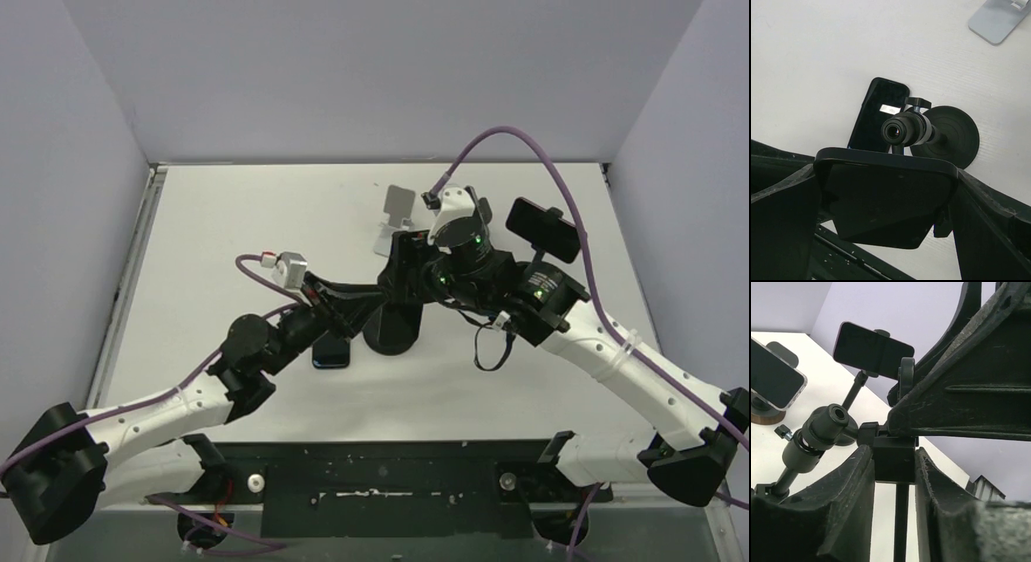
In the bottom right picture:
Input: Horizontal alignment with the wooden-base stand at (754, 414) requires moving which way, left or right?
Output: The lateral correction needed for the wooden-base stand at (754, 414) is to the left.
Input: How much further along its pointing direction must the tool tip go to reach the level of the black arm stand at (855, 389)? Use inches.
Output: Along the tool axis, the black arm stand at (855, 389) sits beyond the tool tip by 11.7 inches.
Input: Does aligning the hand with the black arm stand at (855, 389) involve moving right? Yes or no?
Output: No.
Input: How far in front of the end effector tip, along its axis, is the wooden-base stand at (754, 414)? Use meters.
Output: Along where the gripper points, the separation between its tips and the wooden-base stand at (754, 414) is 0.222 meters.
